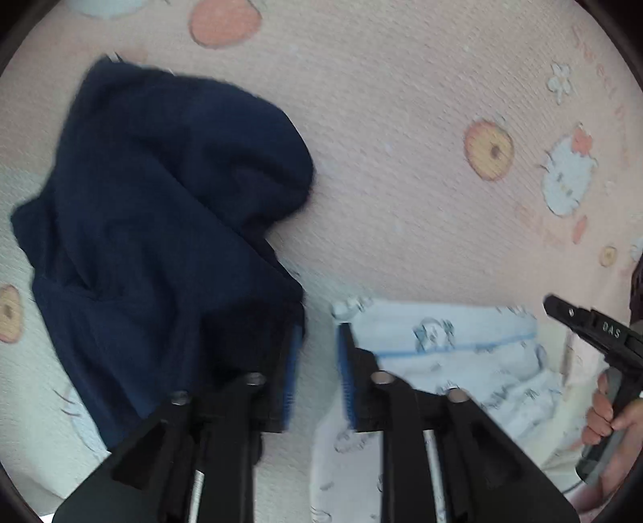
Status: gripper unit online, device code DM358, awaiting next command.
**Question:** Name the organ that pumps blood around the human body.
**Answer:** The heart

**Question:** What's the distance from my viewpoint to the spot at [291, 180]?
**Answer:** roughly 12.0 centimetres

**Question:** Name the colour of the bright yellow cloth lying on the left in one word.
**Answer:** Navy

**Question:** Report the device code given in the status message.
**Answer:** DM358

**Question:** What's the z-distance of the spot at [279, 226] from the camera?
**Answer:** roughly 13.7 centimetres

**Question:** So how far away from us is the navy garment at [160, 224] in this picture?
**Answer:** roughly 10.4 centimetres

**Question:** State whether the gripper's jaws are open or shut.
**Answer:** Open

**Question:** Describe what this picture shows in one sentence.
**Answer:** A black two-jawed gripper is over a pale, cartoon-patterned fabric surface holding crumpled dark and white cloth items, while a hand grips a black device at the right.

